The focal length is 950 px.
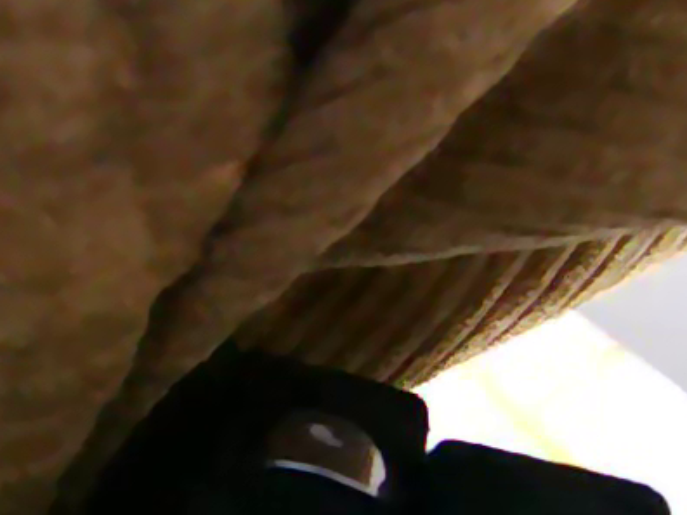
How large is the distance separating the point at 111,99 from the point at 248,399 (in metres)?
0.045

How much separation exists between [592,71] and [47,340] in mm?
67

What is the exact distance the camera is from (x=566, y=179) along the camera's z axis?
0.119m

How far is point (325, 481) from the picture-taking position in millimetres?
102

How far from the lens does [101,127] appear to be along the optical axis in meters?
0.081

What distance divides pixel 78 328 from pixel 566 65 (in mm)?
62

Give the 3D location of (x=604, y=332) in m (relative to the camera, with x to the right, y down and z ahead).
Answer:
(0.126, 0.038, 0.500)

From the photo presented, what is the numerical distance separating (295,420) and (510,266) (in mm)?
46

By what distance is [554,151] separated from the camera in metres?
0.118

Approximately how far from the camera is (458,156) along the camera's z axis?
4.65 inches

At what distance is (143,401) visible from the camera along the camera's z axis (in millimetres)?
101

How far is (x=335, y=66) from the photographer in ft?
0.263

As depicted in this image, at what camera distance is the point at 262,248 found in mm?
96

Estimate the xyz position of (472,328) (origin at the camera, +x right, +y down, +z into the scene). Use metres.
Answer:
(0.018, 0.011, 0.142)

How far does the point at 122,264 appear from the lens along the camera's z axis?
3.49 inches

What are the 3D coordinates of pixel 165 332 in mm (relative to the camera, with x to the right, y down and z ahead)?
(-19, 8, 99)
